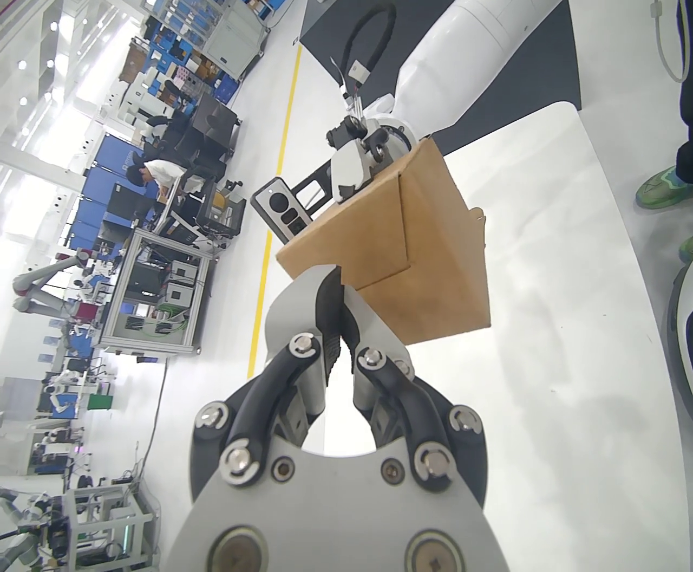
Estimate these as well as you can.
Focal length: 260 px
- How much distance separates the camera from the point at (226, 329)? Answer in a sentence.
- The point at (226, 329) appears at a camera distance of 8.3 ft.
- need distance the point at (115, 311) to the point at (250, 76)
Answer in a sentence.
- The distance of the point at (115, 311) from the point at (250, 76) is about 15.7 ft.
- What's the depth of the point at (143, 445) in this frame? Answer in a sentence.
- The point at (143, 445) lies at roughly 10.9 ft from the camera.
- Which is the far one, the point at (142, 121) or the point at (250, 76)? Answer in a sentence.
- Out of the point at (142, 121) and the point at (250, 76), the one further from the camera is the point at (250, 76).
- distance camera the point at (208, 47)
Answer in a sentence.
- The distance from the camera to the point at (208, 47) is 14.3 ft.
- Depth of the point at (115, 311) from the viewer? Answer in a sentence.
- The distance between the lens and the point at (115, 311) is 7.7 ft.
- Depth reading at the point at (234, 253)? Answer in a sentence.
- In this image, the depth of the point at (234, 253) is roughly 9.4 ft.
